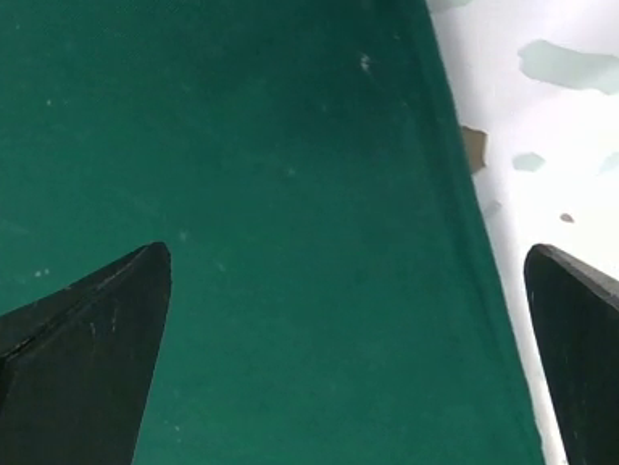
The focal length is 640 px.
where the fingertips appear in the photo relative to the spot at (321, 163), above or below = below
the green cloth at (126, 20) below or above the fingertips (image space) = above
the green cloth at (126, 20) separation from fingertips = 8.4 centimetres
